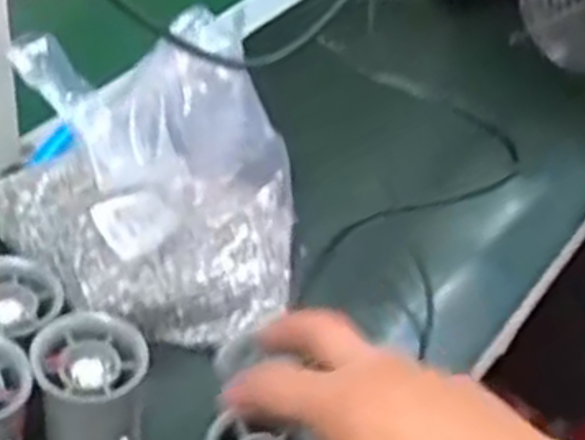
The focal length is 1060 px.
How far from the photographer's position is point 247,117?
2.018 ft

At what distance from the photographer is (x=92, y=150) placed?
58.1cm

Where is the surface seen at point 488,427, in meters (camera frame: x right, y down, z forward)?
(0.078, 0.084, 0.444)

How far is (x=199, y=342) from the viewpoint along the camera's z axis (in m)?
0.59

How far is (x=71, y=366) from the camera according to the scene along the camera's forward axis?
0.52m

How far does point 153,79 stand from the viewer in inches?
22.76

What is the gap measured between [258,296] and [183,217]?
2.41 inches

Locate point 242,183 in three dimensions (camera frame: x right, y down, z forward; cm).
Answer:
(-3.0, -2.2, 62.5)

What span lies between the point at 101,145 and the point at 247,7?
0.34 metres

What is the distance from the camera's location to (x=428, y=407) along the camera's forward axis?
1.473 ft

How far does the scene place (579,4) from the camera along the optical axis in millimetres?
848

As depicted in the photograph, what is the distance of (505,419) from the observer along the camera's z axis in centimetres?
45.4

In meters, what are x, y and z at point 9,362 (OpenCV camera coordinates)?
(-0.137, 0.069, 0.504)

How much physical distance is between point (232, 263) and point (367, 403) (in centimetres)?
17.3

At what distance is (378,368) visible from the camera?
0.47m

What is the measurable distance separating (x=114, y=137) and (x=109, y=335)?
118 millimetres
